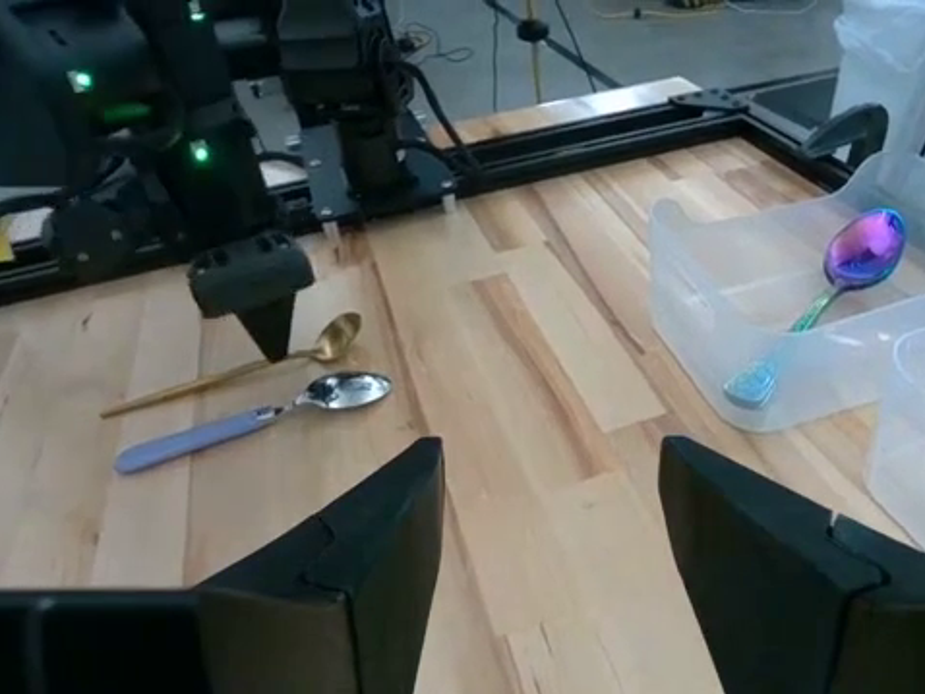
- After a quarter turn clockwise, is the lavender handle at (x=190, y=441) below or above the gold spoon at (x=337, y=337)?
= above
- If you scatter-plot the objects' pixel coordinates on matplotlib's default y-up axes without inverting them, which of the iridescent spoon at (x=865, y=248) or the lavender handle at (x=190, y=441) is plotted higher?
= the lavender handle
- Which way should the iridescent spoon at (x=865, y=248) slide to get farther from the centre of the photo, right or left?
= right
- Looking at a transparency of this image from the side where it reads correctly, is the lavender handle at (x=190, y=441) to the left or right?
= left
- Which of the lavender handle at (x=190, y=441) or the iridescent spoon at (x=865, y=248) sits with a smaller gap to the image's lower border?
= the lavender handle
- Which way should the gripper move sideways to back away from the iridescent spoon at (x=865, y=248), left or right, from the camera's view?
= left
